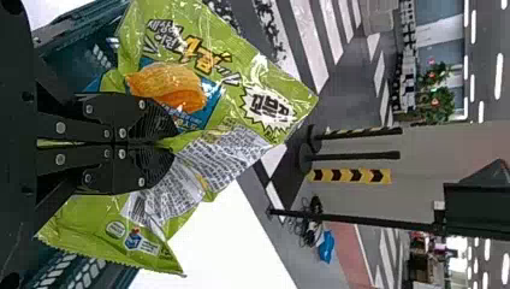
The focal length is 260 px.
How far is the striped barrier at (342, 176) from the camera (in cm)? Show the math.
Actual span ≈ 77.3 cm
Edges: (308, 176), (390, 176)
Span in the image = 390 − 308 = 82 px
Depth = focal length × actual span / span in the image = 260 × 77.3 / 82 = 245.1 cm
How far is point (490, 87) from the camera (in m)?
7.416
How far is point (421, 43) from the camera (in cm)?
1180.1
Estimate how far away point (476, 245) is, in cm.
894.2
